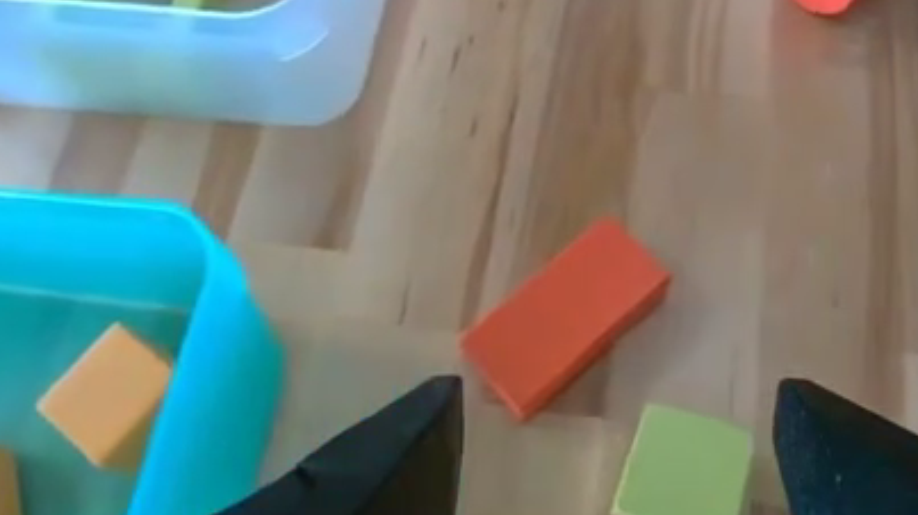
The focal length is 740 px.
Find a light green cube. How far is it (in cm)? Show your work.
Position in the image: (689, 461)
Opposite edges: (627, 457), (744, 496)
Size in the image = sqrt((744 - 627)**2 + (496 - 457)**2) = 123 px
Physical size ~ 3.0 cm
Distance = focal length * physical size / size in the image = 740 * 3.0 / 123 = 18.0 cm
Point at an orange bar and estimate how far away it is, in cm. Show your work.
Position in the image: (593, 292)
Opposite edges: (489, 382), (643, 250)
Size in the image = sqrt((643 - 489)**2 + (382 - 250)**2) = 203 px
Physical size ~ 6.1 cm
Distance = focal length * physical size / size in the image = 740 * 6.1 / 203 = 22.2 cm
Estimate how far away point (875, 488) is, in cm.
8.1
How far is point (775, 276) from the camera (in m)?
0.236
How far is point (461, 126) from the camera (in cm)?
26.3
